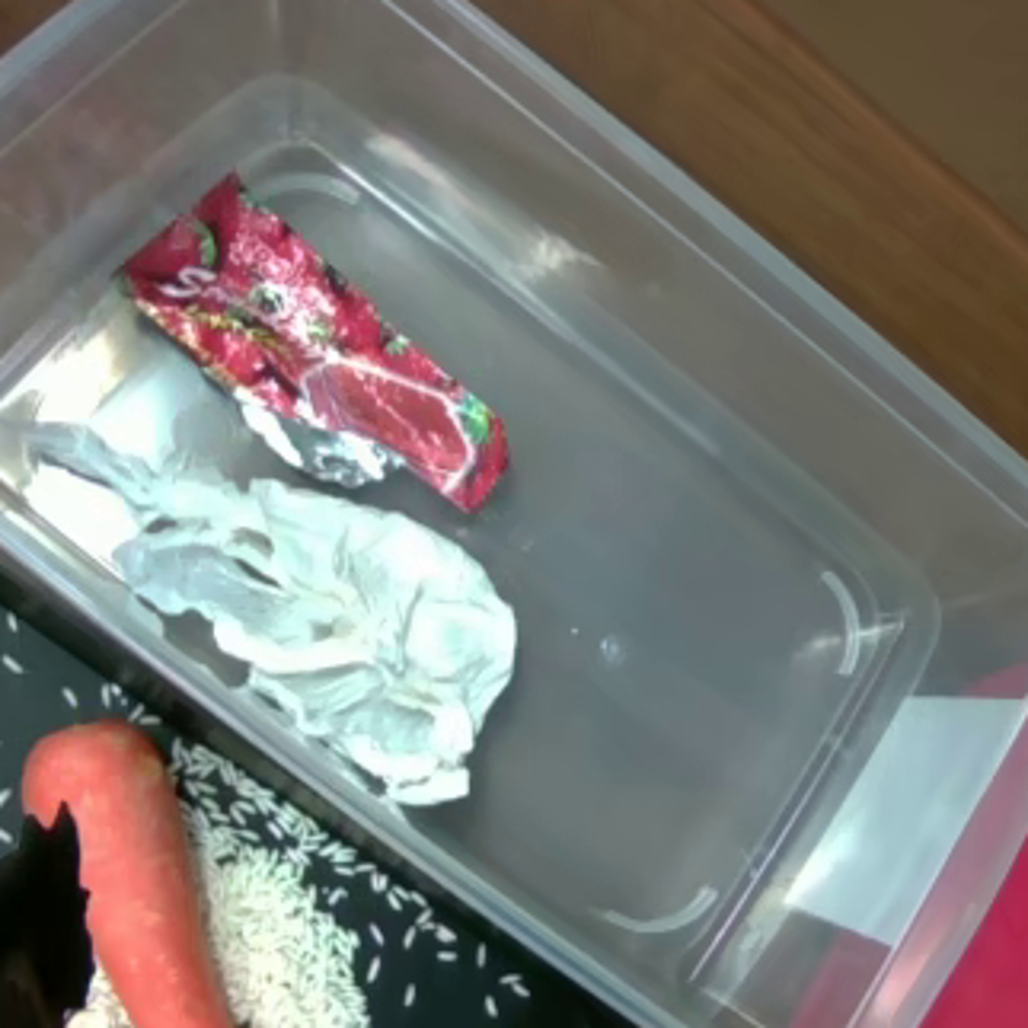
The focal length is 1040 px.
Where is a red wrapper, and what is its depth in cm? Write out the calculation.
Pixel: (241, 292)
Opposite edges: (171, 228), (474, 507)
Apparent size = sqrt((474 - 171)^2 + (507 - 228)^2) = 412 px
True size ≈ 13.6 cm
Depth = focal length * true size / apparent size = 1040 * 13.6 / 412 = 34.3 cm
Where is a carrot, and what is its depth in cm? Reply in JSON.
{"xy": [90, 771], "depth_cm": 28.2}
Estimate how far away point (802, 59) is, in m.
0.441
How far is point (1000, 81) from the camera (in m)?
0.416
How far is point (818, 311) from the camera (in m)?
0.295
